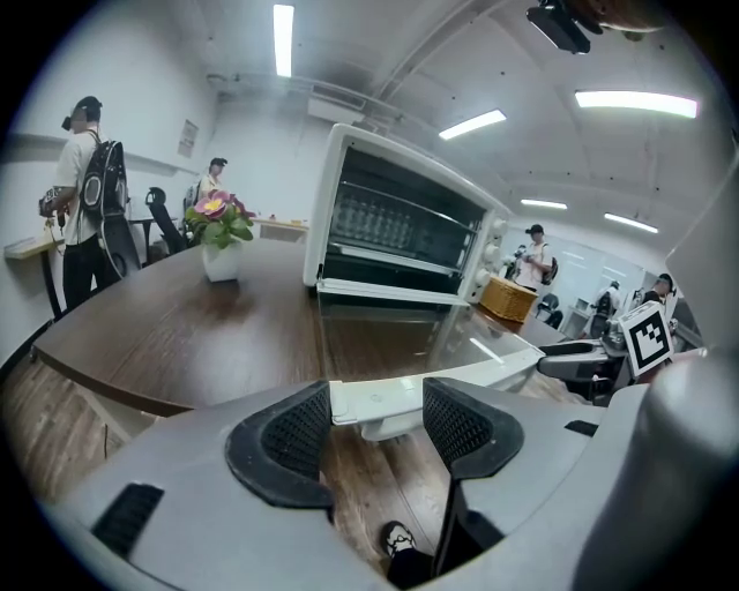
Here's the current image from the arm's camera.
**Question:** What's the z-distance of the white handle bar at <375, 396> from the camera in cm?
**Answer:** 9.7

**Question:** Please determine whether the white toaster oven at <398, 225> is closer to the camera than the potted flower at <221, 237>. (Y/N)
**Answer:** N

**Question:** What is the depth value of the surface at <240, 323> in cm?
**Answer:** 17.7

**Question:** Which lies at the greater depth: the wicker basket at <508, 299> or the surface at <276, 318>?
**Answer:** wicker basket at <508, 299>

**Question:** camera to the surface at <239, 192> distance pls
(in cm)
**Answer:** 251.6

